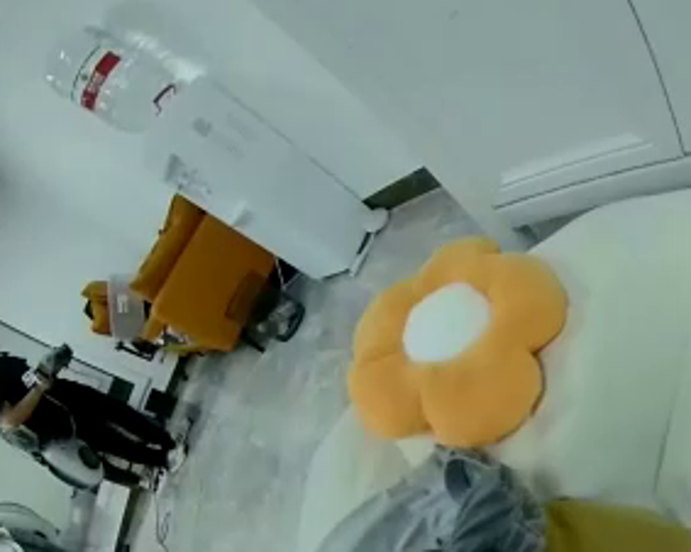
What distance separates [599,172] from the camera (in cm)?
41.3

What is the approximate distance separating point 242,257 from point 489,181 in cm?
141.6

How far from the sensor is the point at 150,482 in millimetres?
2705

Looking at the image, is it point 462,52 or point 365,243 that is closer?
point 462,52

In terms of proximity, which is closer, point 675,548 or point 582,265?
point 675,548

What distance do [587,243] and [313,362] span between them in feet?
3.506

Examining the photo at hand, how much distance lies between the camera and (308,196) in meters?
1.413

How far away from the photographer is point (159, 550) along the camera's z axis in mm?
1879

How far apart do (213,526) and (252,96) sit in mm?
1625

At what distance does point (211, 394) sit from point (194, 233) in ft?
3.496

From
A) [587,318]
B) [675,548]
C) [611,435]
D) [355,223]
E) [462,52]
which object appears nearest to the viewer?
[675,548]

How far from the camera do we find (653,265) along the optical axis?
0.980 ft

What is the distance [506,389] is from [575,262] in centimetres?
18.4

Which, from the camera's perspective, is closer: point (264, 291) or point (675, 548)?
point (675, 548)

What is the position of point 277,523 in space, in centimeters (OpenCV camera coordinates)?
(-24.6, 71.6, 97.7)

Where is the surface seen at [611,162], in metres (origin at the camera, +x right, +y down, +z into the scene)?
(0.316, -0.162, 0.393)

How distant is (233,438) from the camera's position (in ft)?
5.351

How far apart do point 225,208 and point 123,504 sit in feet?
11.001

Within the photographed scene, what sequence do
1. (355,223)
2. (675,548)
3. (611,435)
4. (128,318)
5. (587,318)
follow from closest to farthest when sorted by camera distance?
(675,548)
(611,435)
(587,318)
(355,223)
(128,318)

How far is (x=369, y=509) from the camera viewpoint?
37.7cm

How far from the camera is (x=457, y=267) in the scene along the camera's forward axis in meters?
0.483

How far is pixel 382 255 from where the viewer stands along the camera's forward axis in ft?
4.388

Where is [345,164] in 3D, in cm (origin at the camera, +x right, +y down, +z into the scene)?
(-0.8, -39.8, 138.6)
